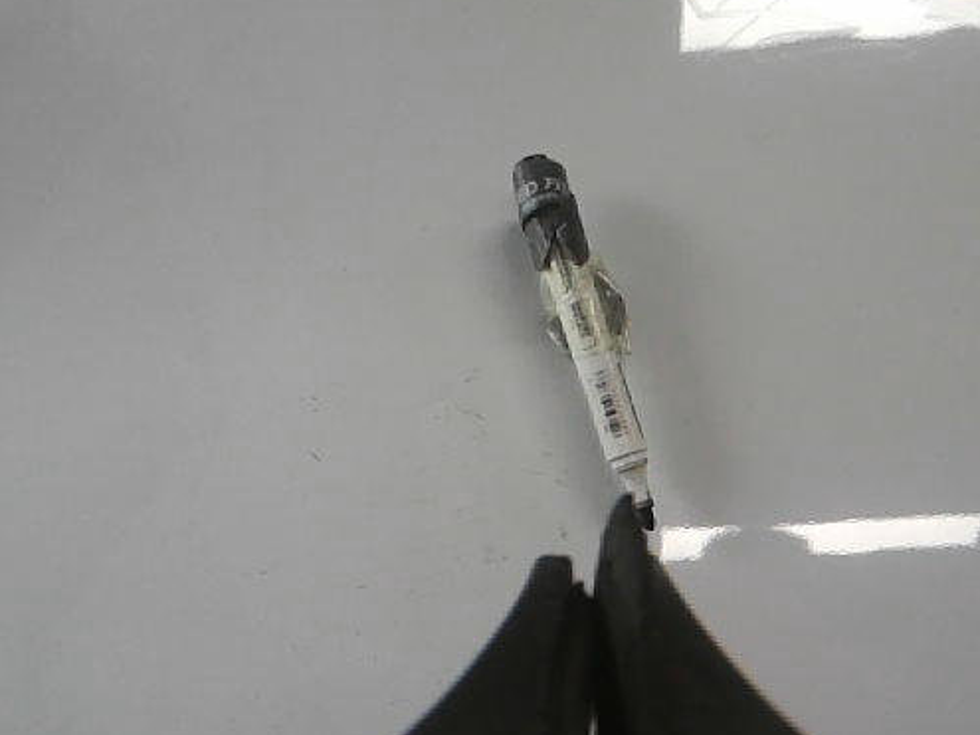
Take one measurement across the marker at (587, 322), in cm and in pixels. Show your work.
True size ≈ 13.0 cm
Edge pixels: (543, 156), (640, 518)
Size in pixels = √((640 − 543)² + (518 − 156)²) = 375 px
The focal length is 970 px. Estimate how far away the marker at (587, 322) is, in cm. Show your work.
Distance = focal length × true size ÷ size in pixels = 970 × 13.0 ÷ 375 = 33.6 cm
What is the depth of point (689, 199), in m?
0.369
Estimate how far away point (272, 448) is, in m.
0.349
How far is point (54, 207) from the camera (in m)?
0.366
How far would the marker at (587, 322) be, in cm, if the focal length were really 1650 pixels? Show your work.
Distance = focal length × true size ÷ size in pixels = 1650 × 13.0 ÷ 375 = 57.2 cm
